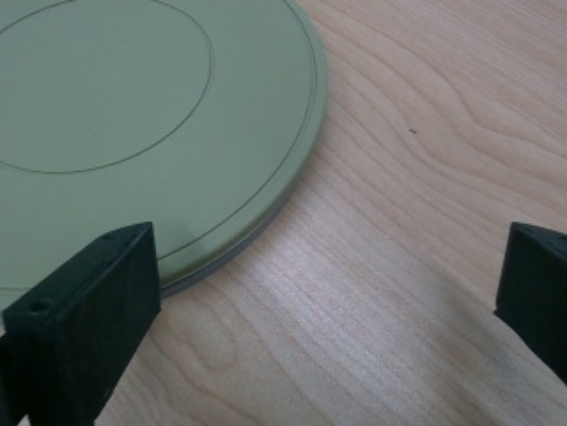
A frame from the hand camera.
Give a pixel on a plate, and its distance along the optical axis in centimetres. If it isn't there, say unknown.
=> (x=98, y=134), 12 centimeters
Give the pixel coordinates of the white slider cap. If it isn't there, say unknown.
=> unknown
